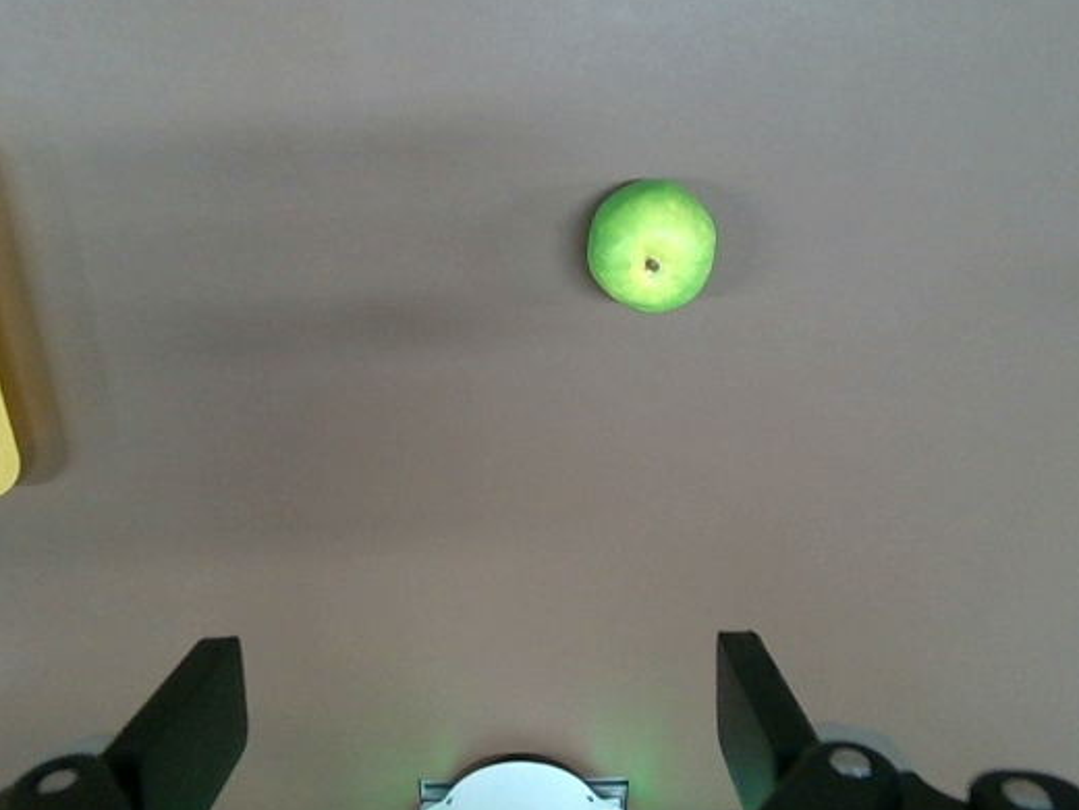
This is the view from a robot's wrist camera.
[request] how far away is the apple from the camera in this shot
Measure in centimeters. No need to be exact. Leave out the unit.
[reply] 47
[request] The apple width? Measure in centimeters. No need to be exact. Leave out the unit.
[reply] 8
